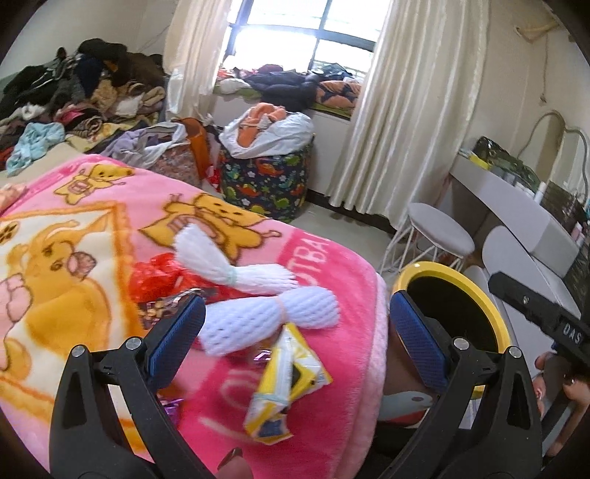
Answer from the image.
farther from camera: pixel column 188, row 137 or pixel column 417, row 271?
Pixel column 188, row 137, by depth.
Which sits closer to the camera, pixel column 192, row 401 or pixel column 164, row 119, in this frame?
Pixel column 192, row 401 is nearer the lens.
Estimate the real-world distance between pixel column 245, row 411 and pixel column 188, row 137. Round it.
Roughly 1.5 m in a straight line.
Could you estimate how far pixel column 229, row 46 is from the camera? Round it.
I'd estimate 1.7 m.
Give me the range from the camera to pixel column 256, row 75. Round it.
About 1.4 m.
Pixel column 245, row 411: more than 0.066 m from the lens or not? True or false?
true
